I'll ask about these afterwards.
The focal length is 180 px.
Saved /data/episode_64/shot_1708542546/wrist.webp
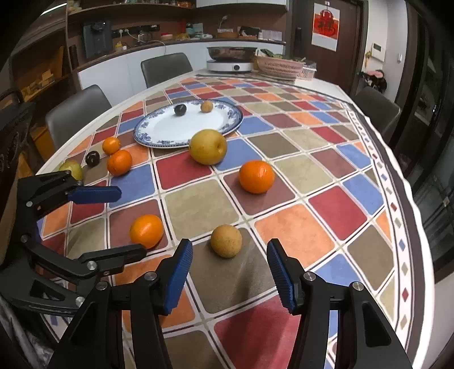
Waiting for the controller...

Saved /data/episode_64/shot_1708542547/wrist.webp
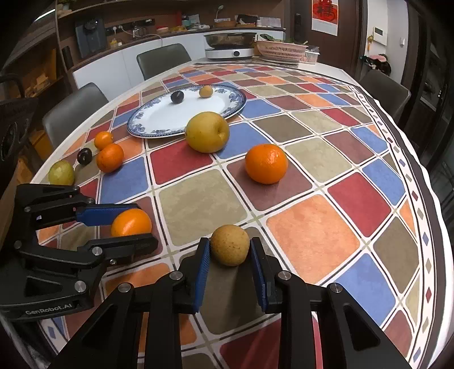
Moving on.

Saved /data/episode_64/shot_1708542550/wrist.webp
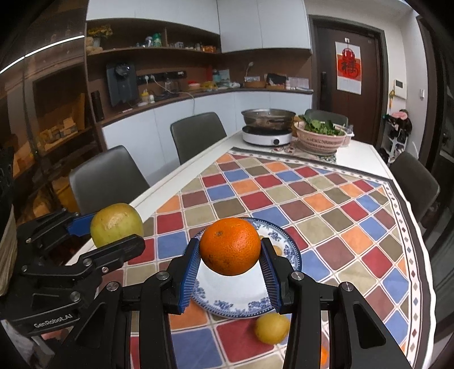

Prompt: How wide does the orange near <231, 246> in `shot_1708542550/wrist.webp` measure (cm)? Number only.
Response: 3.8

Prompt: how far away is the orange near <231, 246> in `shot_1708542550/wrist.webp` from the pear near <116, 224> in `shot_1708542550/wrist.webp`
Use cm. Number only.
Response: 8.7

